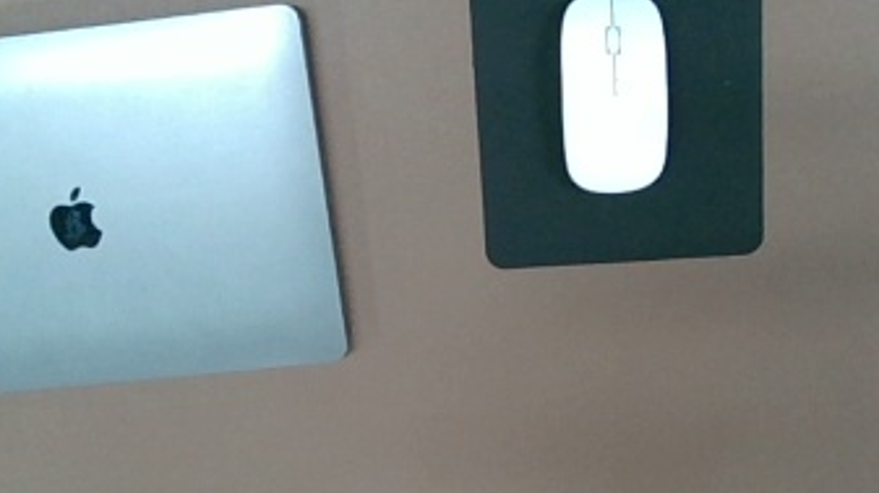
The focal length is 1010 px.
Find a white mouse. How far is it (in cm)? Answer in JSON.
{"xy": [611, 24], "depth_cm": 55.1}
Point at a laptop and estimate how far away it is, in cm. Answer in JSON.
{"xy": [84, 204], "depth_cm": 59.8}
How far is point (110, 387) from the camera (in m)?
0.63
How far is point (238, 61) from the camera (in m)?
0.57
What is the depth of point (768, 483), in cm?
64.0
